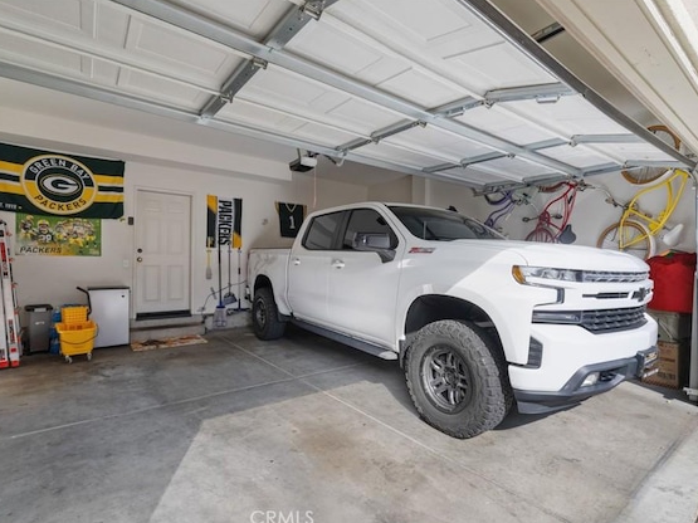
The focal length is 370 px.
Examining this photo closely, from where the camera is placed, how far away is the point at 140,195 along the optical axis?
6.13 meters

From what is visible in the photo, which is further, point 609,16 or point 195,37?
point 195,37

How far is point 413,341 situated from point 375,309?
53 cm

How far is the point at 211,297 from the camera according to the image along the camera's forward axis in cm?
671

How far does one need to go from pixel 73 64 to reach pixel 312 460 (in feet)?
9.72

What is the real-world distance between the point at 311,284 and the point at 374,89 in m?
2.31

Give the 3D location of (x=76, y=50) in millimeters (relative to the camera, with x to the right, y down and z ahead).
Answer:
(-1612, -1248, 2261)

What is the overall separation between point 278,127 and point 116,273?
4051 millimetres

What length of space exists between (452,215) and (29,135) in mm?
5228

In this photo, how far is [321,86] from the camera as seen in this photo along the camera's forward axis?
8.64ft

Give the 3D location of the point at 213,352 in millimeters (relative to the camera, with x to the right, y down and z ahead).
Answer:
(-1789, 1208, 4970)

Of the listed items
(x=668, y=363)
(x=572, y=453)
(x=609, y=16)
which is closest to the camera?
(x=609, y=16)

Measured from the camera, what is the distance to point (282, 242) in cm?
760

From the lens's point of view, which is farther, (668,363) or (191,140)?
(191,140)

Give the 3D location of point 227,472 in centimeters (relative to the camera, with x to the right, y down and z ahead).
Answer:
(-72, 124, 221)

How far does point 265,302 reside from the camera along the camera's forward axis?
5.45 m

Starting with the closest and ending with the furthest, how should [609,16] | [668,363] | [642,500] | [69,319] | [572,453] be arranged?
[609,16] → [642,500] → [572,453] → [668,363] → [69,319]

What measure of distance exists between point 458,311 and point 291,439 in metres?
1.62

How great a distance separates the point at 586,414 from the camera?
3060mm

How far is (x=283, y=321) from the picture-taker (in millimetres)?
5311

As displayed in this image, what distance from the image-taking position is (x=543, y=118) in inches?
118

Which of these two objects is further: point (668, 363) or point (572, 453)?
point (668, 363)

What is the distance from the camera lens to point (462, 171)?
4.98 metres
